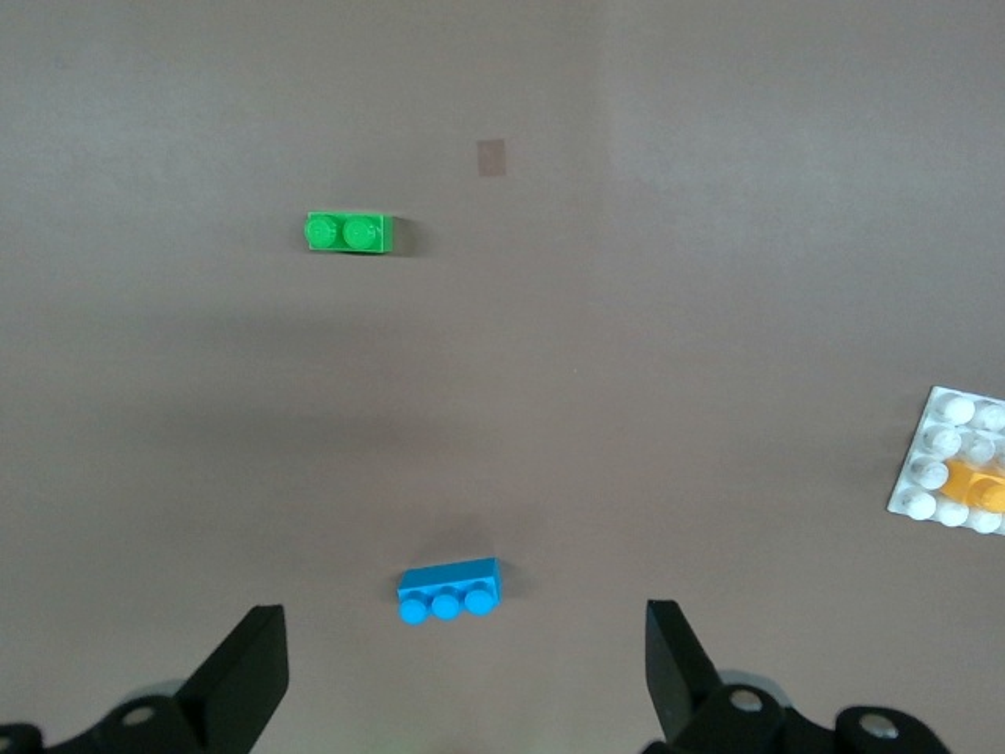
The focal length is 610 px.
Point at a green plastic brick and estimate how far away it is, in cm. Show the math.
Location: (330, 231)
Endpoints: (304, 230), (392, 235)
Span in pixels = √((392 - 304)² + (235 - 230)²) = 88 px
True span ≈ 7.1 cm
Distance = focal length × true span / span in pixels = 610 × 7.1 / 88 = 49.2 cm
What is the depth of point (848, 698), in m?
0.64
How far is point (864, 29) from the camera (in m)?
0.49
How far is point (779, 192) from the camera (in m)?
0.52
